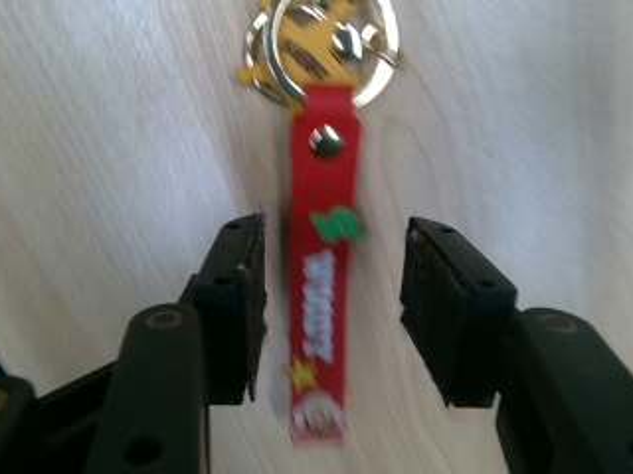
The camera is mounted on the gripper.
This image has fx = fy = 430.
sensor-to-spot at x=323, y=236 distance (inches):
4.1
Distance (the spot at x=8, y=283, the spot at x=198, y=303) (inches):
3.7
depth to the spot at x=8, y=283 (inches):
5.0
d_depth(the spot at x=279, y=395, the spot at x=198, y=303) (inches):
2.9
